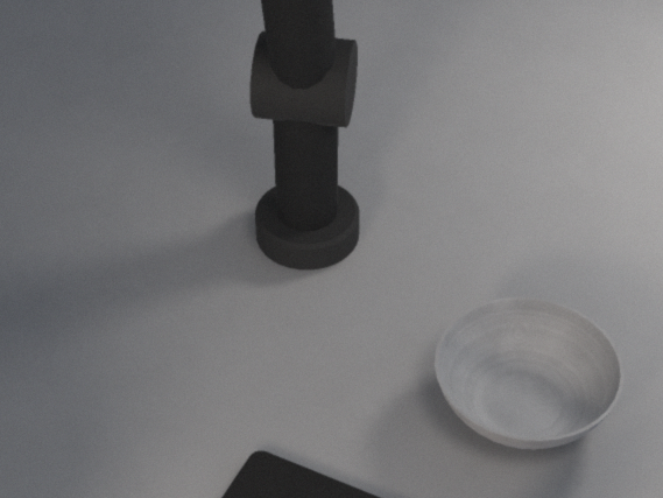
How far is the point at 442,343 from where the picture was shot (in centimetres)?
124.8

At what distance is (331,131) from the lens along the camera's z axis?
1.30 m

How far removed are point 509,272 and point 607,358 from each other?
16.7cm

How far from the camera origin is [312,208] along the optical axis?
1.35m

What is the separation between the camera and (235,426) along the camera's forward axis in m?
1.25

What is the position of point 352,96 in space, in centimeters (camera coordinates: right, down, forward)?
(1.9, -13.8, 129.8)

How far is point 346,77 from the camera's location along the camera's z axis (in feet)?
4.07

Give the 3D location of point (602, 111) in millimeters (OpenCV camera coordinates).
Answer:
(295, -149, 1558)

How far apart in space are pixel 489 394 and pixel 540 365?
0.06 meters

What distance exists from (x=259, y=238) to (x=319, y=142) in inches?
5.48

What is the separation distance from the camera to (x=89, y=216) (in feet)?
4.73

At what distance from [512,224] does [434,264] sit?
0.10m

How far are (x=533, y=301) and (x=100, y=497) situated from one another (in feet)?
1.35

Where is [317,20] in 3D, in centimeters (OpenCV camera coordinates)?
(-1.1, -18.6, 117.3)

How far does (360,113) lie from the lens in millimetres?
1555

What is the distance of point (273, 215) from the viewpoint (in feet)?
4.56

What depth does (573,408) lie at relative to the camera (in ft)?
4.12
